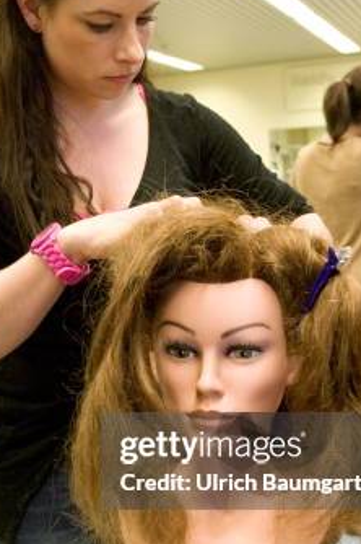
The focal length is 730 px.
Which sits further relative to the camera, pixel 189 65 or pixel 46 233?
pixel 189 65

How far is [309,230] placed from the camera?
0.76 m

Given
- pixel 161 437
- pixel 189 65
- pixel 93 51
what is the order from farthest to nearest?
pixel 189 65 > pixel 93 51 > pixel 161 437

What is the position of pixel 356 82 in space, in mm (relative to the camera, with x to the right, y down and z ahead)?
(572, -613, 2402)

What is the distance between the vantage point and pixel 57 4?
30.9 inches

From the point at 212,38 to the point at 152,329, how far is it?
895 centimetres

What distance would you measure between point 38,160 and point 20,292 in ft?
0.73

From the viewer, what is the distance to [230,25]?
27.7 ft

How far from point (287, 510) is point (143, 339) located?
0.20m

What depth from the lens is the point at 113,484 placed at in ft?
2.04

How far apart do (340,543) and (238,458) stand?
0.21 meters

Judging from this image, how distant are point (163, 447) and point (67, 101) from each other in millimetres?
457

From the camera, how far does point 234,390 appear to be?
0.66 metres

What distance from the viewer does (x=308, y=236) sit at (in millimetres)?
725

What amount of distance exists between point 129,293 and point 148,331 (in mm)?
43

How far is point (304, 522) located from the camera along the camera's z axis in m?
0.64

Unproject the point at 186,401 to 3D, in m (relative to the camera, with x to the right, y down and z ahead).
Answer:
(0.01, 0.12, 0.67)

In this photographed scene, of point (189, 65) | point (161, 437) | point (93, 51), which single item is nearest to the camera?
point (161, 437)

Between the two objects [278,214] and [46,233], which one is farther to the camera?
[278,214]

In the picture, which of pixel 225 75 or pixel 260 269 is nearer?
pixel 260 269

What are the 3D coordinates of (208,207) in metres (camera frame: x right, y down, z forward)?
(0.03, -0.06, 0.72)

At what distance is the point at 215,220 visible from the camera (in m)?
0.69

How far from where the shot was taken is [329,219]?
2.42m
